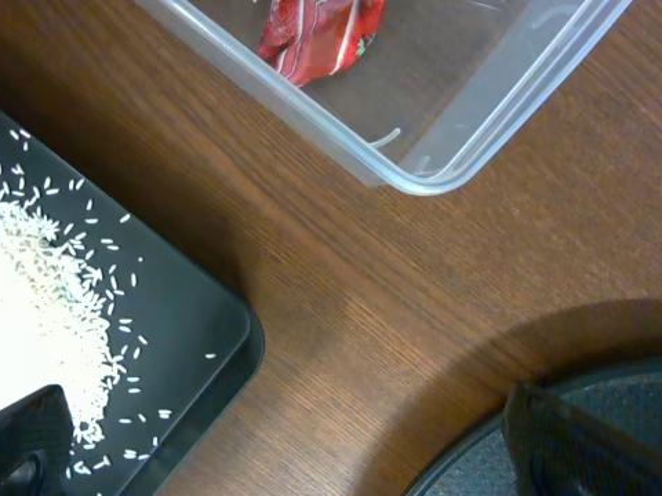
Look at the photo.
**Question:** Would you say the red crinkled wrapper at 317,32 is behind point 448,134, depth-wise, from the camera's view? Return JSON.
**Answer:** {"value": false}

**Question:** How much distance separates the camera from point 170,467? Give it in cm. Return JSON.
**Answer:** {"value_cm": 23.3}

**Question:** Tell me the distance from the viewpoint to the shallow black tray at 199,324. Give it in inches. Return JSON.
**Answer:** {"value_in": 9.4}

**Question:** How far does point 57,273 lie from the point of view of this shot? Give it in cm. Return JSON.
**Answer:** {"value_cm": 22.7}

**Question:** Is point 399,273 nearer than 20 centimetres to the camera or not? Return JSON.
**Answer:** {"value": false}

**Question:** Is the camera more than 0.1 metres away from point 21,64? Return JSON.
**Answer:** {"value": true}

